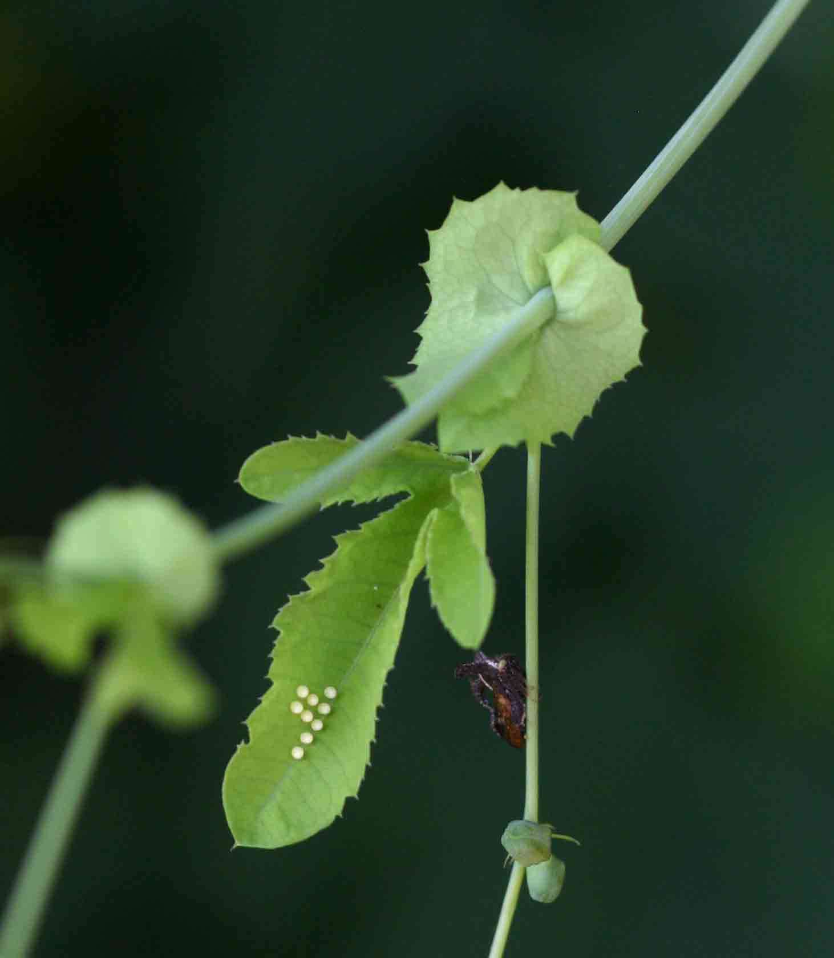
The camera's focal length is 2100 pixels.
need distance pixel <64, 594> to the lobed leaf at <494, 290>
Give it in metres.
0.069 metres
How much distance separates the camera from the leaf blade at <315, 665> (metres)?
0.186 metres
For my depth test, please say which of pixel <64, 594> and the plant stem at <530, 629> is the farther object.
the plant stem at <530, 629>
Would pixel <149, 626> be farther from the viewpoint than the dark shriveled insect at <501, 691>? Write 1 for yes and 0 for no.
0
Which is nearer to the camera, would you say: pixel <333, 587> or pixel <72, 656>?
pixel <72, 656>
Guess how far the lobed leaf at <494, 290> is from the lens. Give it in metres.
0.190 metres
